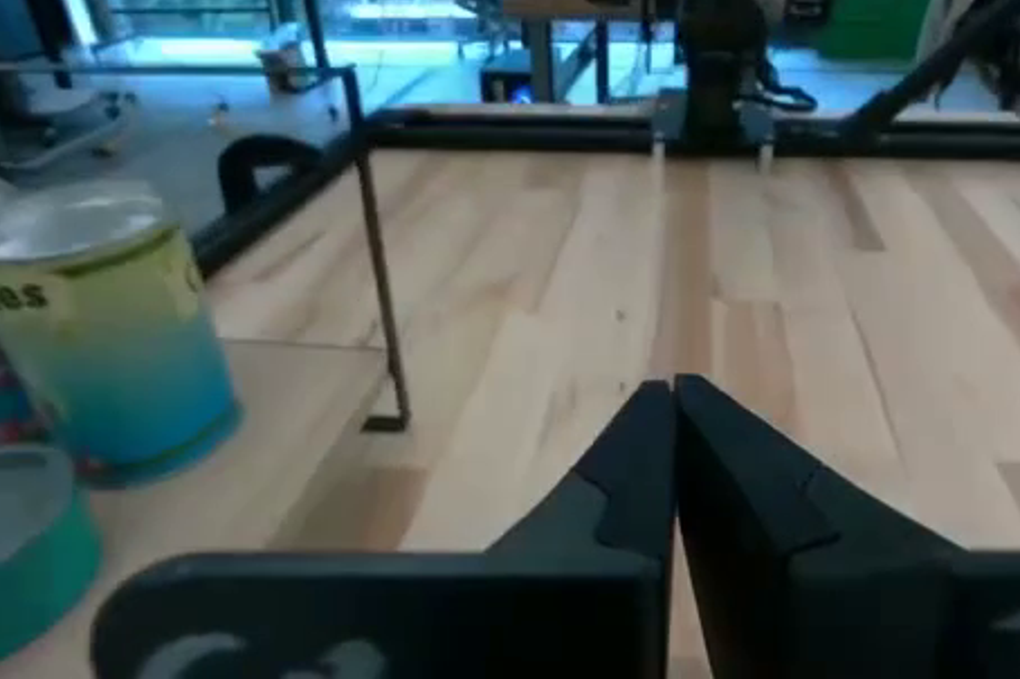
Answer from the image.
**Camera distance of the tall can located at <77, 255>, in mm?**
236 millimeters

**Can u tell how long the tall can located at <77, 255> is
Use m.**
0.113 meters

